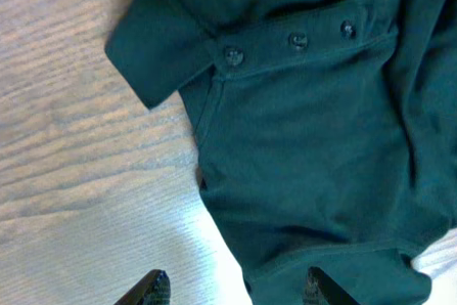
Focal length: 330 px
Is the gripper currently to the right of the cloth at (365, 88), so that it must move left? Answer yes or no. No.
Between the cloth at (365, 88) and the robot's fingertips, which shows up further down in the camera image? In the camera image, the robot's fingertips appear further down.
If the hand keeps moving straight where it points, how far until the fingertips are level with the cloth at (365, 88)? Still 0.167 meters.
